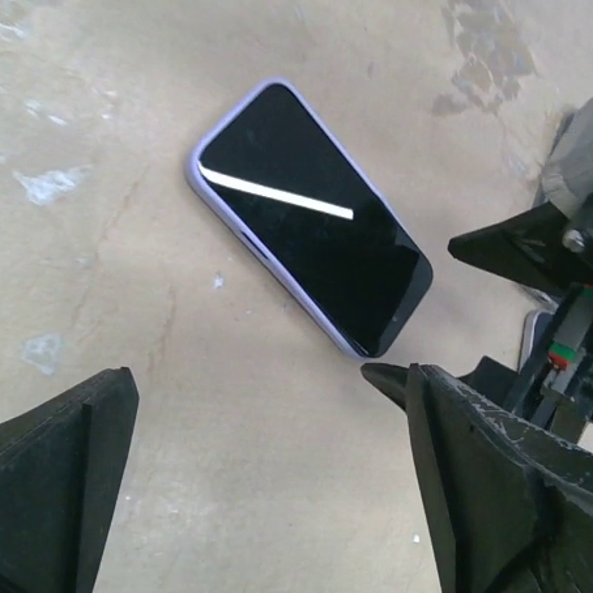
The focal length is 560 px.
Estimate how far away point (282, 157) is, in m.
0.280
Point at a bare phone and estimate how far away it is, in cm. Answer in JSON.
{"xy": [272, 174], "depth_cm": 27.7}
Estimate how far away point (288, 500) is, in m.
0.299
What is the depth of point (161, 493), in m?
0.262
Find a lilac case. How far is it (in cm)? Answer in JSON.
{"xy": [218, 207], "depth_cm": 26.5}
